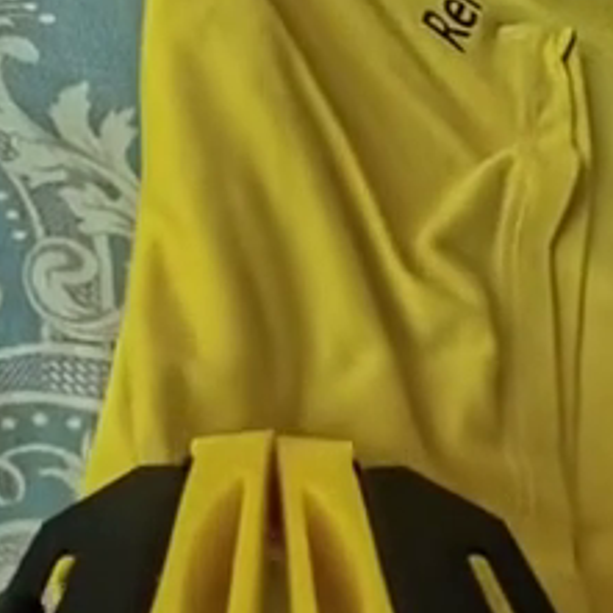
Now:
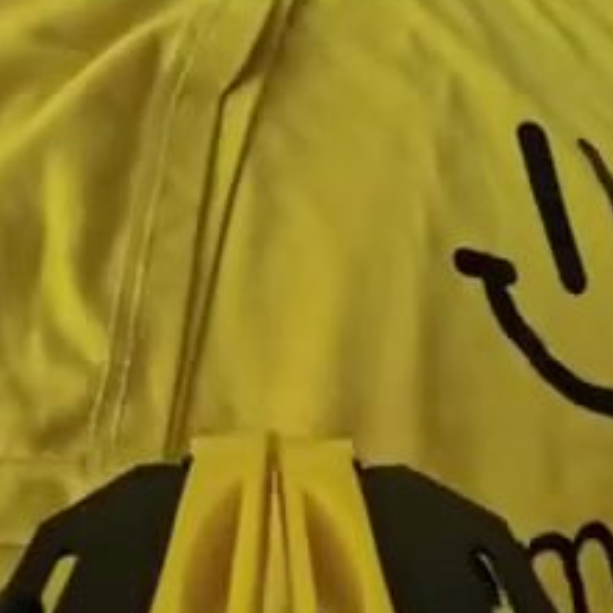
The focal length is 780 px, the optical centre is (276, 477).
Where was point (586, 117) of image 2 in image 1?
out of view
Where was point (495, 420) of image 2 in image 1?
out of view
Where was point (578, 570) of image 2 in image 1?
out of view
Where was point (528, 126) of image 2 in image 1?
out of view
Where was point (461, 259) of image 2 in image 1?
out of view
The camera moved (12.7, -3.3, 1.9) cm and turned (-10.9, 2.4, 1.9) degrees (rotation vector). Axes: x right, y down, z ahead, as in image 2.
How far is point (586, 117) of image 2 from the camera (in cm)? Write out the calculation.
Match in image 1: out of view, so can't triangulate
Depth ≈ 34.8 cm
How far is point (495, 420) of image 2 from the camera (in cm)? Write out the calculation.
Match in image 1: out of view, so can't triangulate
Depth ≈ 28.8 cm
